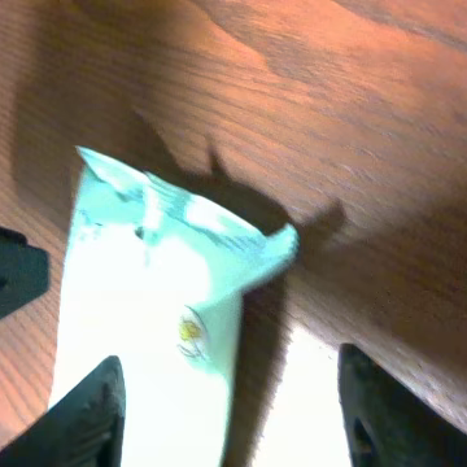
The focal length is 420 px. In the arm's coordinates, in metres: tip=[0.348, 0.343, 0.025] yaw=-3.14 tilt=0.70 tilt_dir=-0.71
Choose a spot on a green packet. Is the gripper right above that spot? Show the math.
Green packet: at (166, 260)
Spot straight below the gripper: (282, 353)
Offset right in the picture ≈ -0.022 m
Offset up in the picture ≈ 0.027 m
Picture right, in the arm's axes = (cos(yaw), sin(yaw)) = (cos(-3.14), sin(-3.14)) = (-1.000, -0.002)
Picture up, in the arm's axes = (-sin(yaw), cos(yaw)) = (0.002, -1.000)
Move = offset right * picture right + offset up * picture up = -0.022 * (-1.000, -0.002) + 0.027 * (0.002, -1.000) = (0.022, -0.027) m
Goal = tip + move = (0.348, 0.343) + (0.022, -0.027) = (0.370, 0.316) m
Distance to move = sqrt(0.022^2 + (-0.027)^2) = 0.035 m
Lined up (within 0.02 m)? 0.035 >= 0.02, so no
